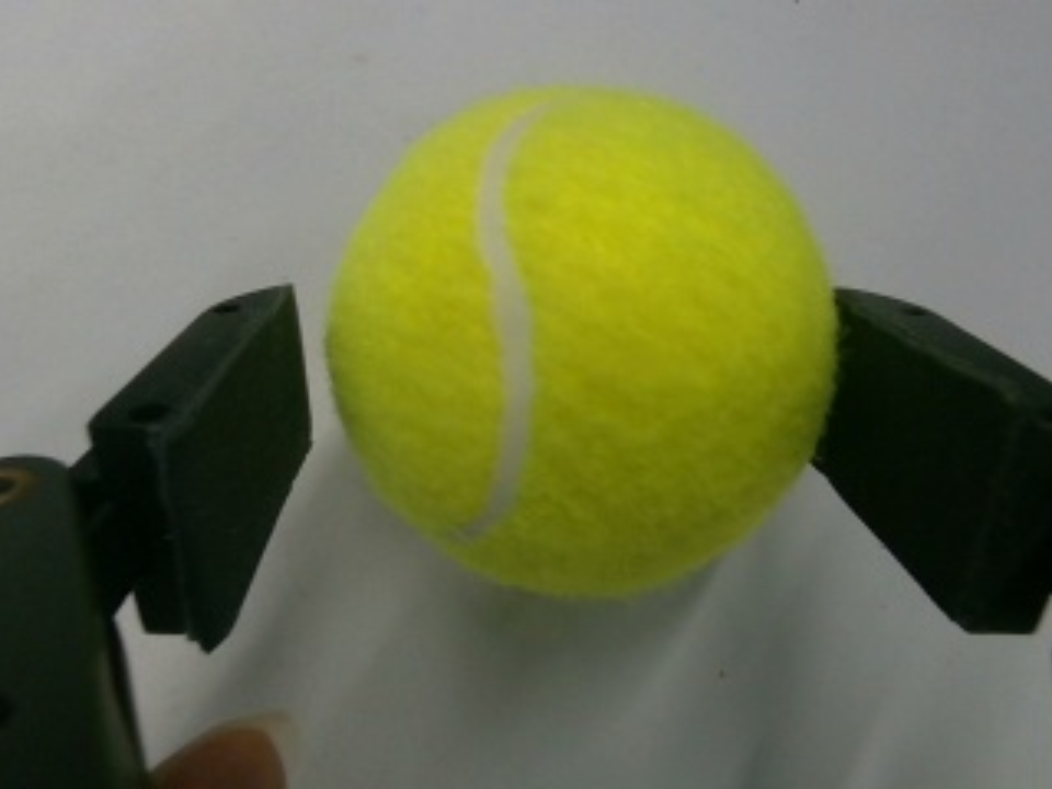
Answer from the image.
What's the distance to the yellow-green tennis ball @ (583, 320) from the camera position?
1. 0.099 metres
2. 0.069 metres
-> 2.
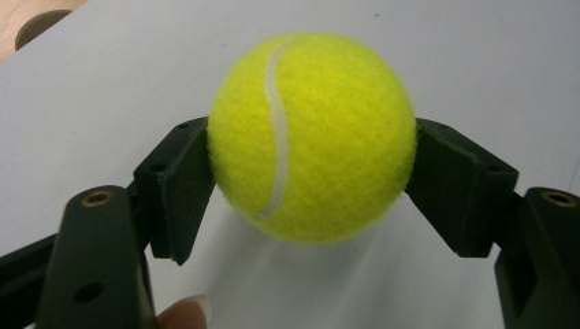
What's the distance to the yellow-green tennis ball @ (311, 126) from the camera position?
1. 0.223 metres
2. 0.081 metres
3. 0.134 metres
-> 2.
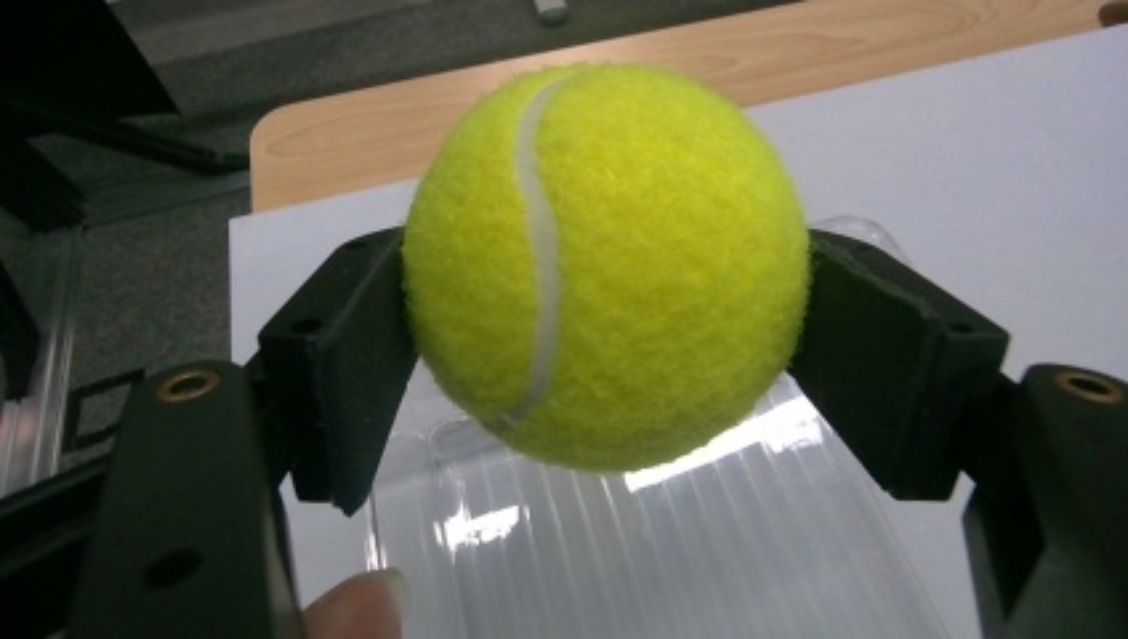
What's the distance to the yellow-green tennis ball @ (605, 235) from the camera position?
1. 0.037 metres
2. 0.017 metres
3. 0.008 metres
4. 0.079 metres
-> 4.
